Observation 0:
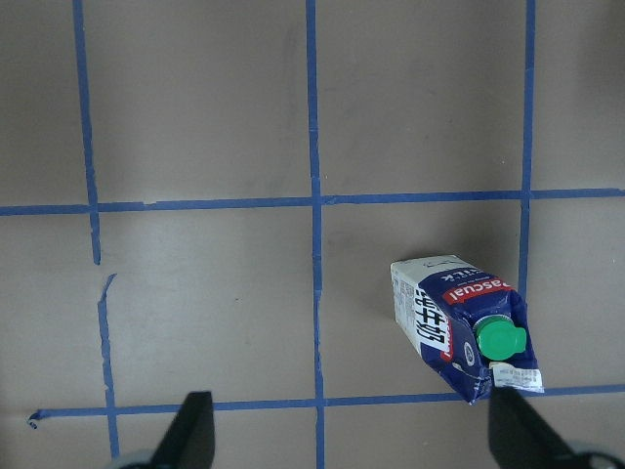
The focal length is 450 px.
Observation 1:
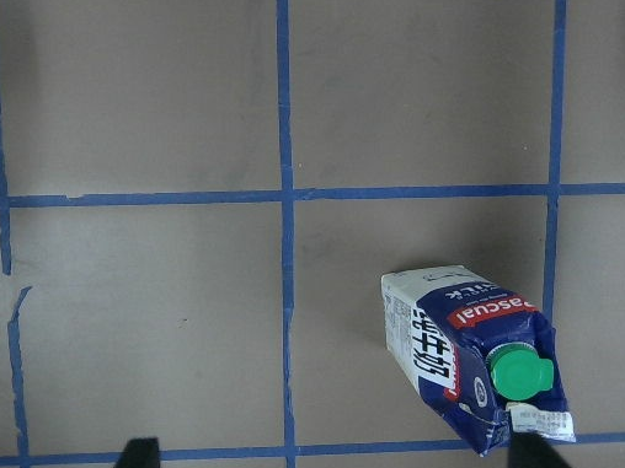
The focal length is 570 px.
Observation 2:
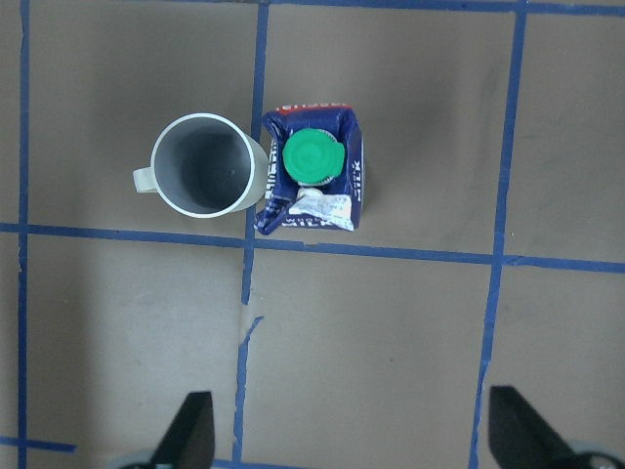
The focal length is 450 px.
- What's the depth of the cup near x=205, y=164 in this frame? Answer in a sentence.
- From the lens, the cup near x=205, y=164 is about 44.9 cm away.
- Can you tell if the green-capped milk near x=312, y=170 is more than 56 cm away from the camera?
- no
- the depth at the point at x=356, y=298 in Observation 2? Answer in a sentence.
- Relative to the camera, the point at x=356, y=298 in Observation 2 sits at a depth of 45.4 cm.
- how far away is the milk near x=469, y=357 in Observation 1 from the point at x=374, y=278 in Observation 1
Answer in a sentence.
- The straight-line distance between the point at x=374, y=278 in Observation 1 and the milk near x=469, y=357 in Observation 1 is 17.3 cm.
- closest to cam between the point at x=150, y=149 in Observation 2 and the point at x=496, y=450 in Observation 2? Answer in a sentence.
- Of the point at x=150, y=149 in Observation 2 and the point at x=496, y=450 in Observation 2, the camera is closer to the point at x=496, y=450 in Observation 2.
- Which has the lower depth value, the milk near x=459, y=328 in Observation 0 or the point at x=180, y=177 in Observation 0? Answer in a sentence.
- Of the milk near x=459, y=328 in Observation 0 and the point at x=180, y=177 in Observation 0, the camera is closer to the milk near x=459, y=328 in Observation 0.
